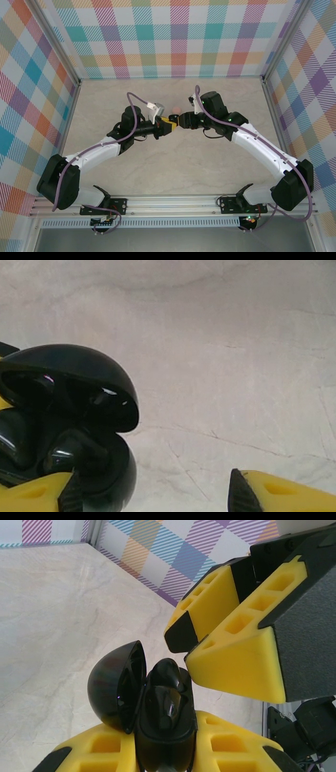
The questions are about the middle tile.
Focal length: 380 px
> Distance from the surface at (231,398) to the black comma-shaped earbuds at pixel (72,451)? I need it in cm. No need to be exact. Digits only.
24
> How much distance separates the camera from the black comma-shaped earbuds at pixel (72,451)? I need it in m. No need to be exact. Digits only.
0.10
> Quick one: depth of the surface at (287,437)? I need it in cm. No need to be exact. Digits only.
30
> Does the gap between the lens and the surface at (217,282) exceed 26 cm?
yep
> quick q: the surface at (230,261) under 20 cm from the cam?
nope
